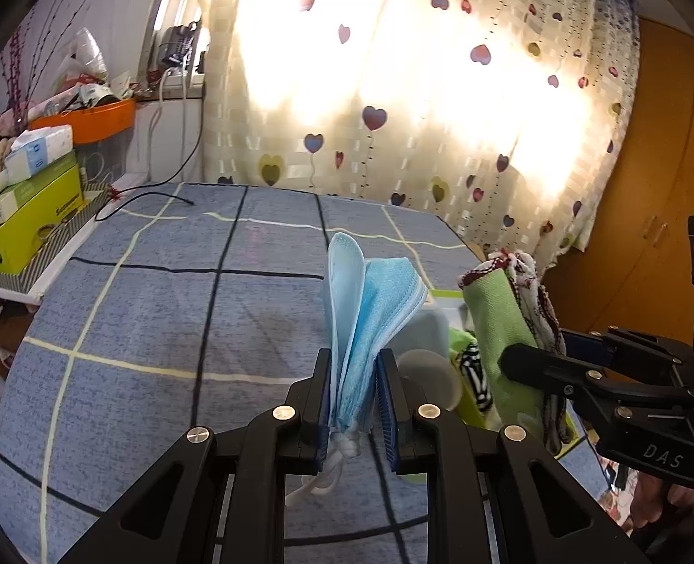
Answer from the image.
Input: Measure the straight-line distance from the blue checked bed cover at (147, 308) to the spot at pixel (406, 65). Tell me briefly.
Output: Just about 721 mm.
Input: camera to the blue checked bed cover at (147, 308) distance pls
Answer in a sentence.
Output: Its depth is about 276 mm.
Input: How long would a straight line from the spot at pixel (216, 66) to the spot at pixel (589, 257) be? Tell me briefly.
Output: roughly 1294 mm
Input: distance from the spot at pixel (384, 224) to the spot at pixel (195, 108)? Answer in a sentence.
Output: That's roughly 555 mm.
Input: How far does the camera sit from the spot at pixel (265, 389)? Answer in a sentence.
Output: It's 250 mm away.
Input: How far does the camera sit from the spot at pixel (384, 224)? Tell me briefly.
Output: 604 mm.
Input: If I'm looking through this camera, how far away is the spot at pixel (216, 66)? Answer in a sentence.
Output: The depth is 402 mm.
